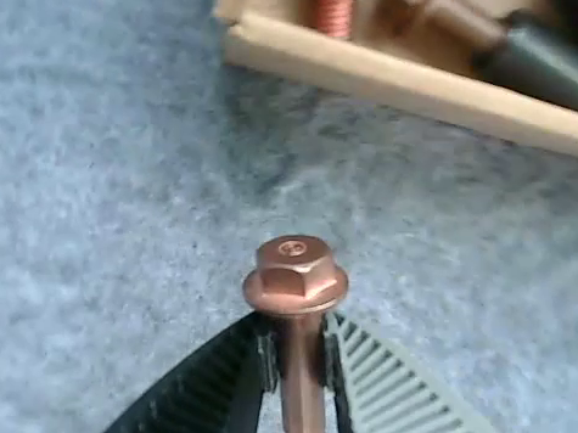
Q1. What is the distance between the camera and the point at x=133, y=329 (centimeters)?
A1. Somewhere near 16 cm.

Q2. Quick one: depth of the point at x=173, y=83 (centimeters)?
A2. Roughly 15 cm.

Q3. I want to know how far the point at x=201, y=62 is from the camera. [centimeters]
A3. Maybe 14 cm.

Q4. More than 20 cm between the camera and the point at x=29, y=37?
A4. nope

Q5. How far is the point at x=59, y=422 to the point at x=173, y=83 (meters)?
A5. ~0.10 m

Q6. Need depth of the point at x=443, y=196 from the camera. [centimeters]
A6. Approximately 16 cm.

